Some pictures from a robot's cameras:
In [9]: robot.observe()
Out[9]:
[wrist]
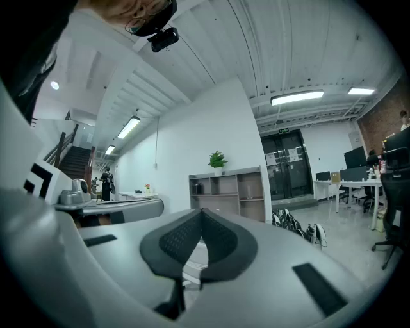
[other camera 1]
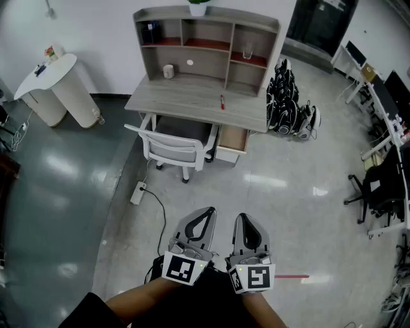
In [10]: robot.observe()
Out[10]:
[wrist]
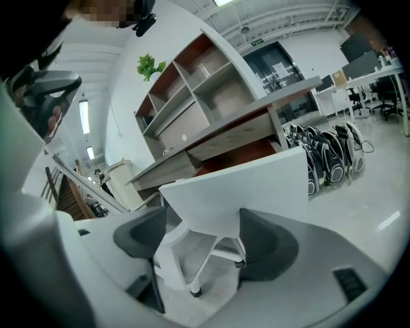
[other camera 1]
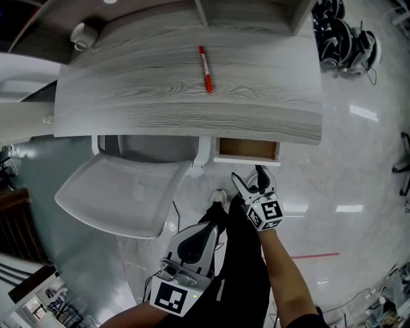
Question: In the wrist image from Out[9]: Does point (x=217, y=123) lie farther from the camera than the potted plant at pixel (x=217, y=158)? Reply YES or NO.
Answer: YES

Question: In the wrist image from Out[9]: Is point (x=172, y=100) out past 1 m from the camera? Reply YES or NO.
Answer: YES

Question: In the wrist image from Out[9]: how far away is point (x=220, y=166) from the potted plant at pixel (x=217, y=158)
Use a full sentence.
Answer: The vector from the potted plant at pixel (x=217, y=158) to point (x=220, y=166) has a length of 0.10 m.

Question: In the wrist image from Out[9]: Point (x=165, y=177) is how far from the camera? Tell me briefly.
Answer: Measured from the camera, point (x=165, y=177) is 1.68 m away.

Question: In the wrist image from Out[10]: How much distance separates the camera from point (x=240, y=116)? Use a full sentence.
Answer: From where the picture was taken, point (x=240, y=116) is about 0.12 m away.

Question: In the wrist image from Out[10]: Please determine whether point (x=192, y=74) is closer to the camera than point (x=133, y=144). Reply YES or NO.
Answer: YES

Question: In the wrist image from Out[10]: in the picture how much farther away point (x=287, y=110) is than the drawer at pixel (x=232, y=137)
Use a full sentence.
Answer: The distance from the camera to point (x=287, y=110) exceeds that to the drawer at pixel (x=232, y=137) by 1.95 m.

